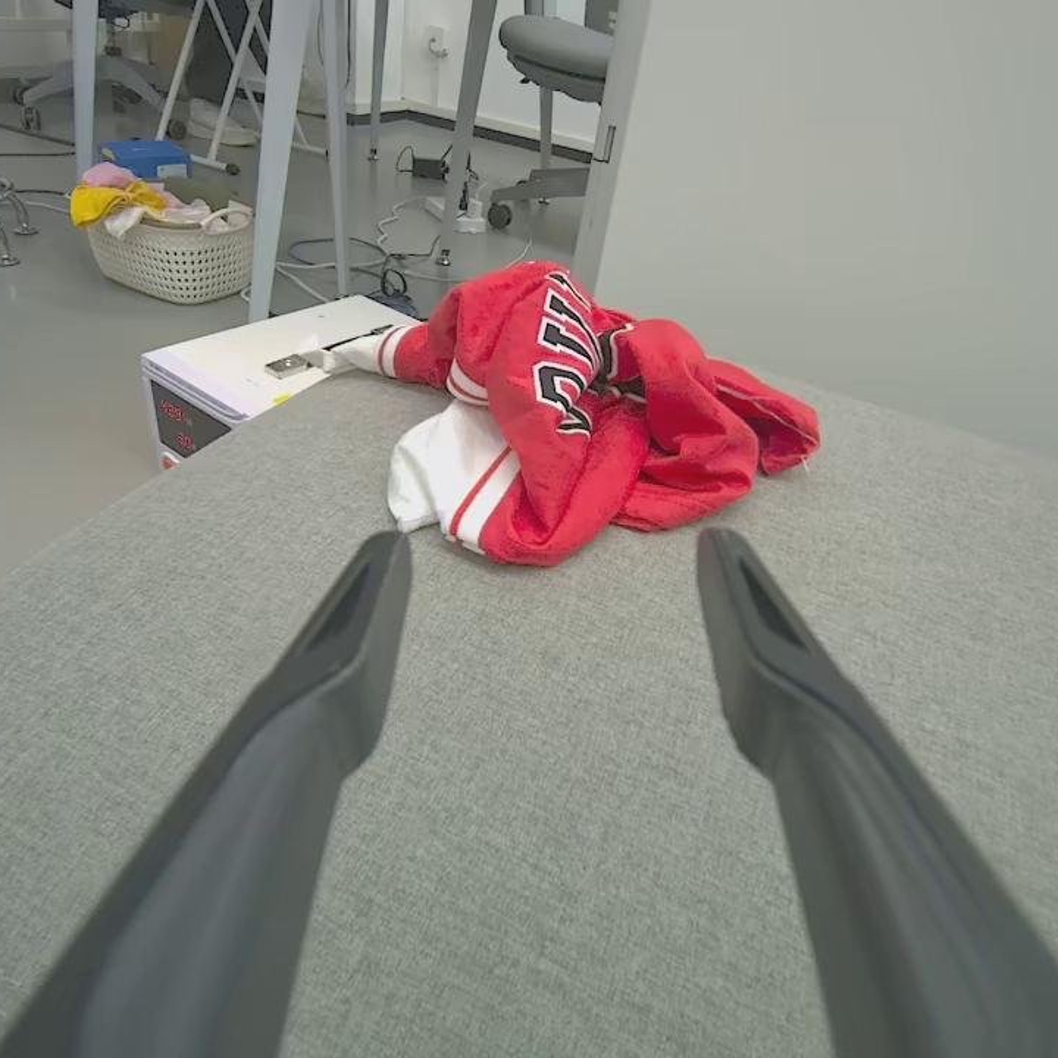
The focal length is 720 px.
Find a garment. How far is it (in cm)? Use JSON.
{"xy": [598, 431], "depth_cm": 34.4}
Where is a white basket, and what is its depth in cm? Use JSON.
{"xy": [180, 266], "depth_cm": 124.7}
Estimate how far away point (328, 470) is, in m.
0.34
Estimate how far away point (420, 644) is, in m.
0.26
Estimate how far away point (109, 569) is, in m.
0.28
